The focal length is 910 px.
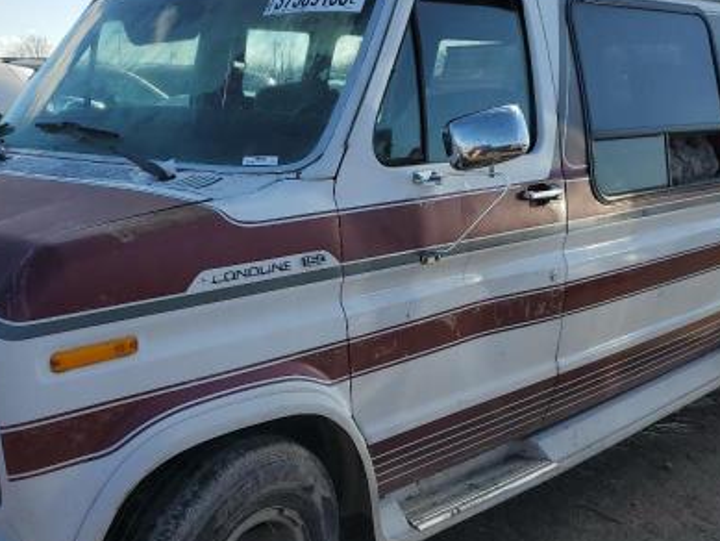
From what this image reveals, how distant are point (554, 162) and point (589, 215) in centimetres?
31

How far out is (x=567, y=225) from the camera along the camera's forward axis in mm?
3603

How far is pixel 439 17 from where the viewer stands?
3.16 metres

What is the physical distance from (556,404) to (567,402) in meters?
0.09

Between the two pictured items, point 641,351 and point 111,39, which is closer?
point 111,39

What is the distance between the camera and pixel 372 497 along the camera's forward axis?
2.97 m

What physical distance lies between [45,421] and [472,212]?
164 centimetres

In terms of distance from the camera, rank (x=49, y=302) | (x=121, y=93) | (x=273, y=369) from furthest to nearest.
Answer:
(x=121, y=93)
(x=273, y=369)
(x=49, y=302)

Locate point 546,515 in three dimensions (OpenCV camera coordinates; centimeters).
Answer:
(84, 111, 416)

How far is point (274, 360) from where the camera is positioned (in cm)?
255

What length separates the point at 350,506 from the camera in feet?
10.00

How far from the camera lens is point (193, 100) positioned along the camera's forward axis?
10.1 ft

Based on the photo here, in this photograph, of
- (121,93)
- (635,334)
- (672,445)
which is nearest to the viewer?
(121,93)

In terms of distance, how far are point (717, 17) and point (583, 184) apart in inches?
68.8

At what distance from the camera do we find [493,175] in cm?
325

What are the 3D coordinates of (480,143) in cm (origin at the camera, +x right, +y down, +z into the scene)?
(37, -40, 287)

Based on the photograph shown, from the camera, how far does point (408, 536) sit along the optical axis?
9.96 ft

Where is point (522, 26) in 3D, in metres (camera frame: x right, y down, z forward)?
(0.62, -0.93, 3.51)

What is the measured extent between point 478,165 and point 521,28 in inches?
29.4

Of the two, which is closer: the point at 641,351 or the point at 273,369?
the point at 273,369

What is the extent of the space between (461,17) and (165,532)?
6.66 ft

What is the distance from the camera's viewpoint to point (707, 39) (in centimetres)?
472

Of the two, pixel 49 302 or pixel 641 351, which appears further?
pixel 641 351
